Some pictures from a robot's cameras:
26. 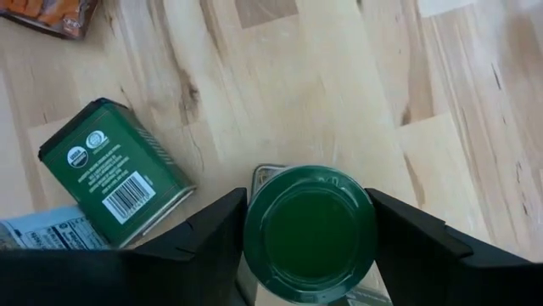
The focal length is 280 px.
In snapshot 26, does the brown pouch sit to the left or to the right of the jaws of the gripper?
Left
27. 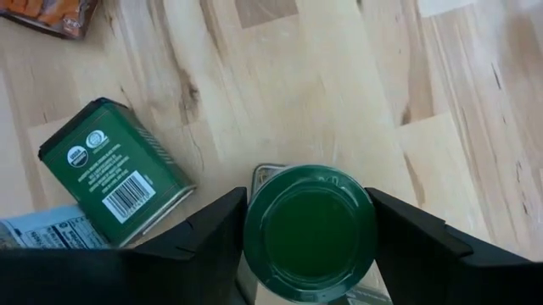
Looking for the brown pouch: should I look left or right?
Left
